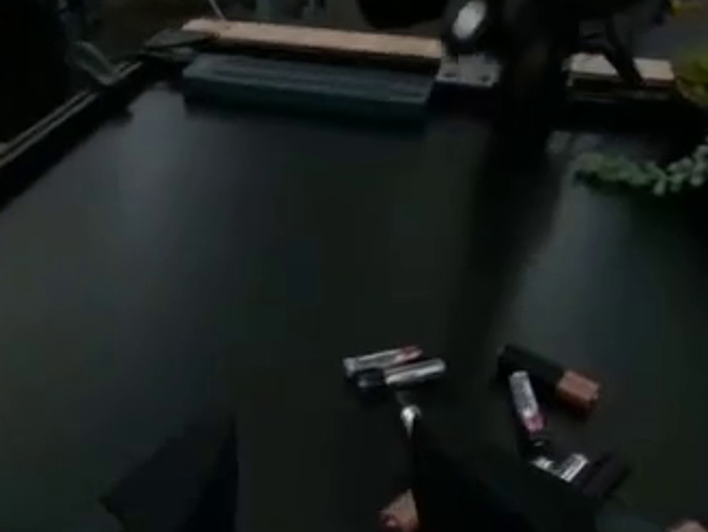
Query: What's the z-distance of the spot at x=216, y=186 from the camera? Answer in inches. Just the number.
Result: 20.2
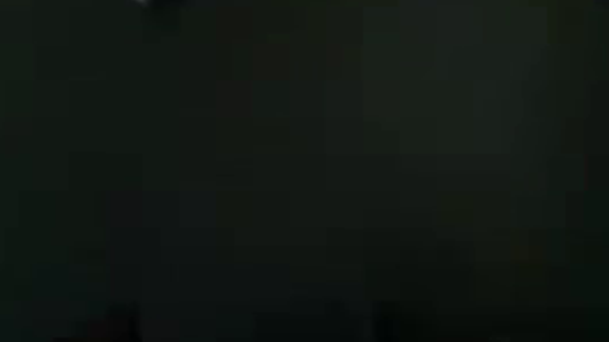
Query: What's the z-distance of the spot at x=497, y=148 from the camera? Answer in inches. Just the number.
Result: 7.2
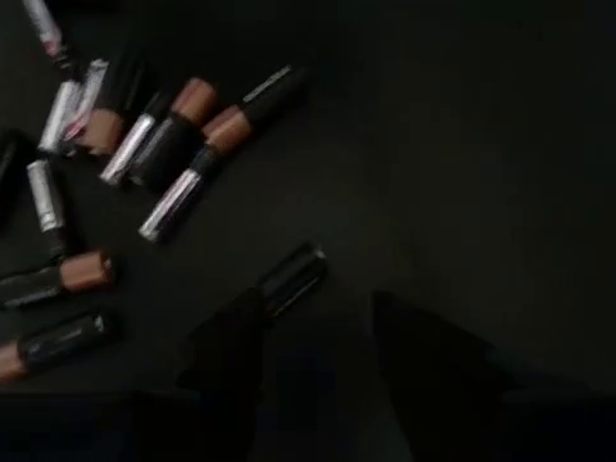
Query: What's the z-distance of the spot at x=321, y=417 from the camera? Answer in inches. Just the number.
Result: 6.0
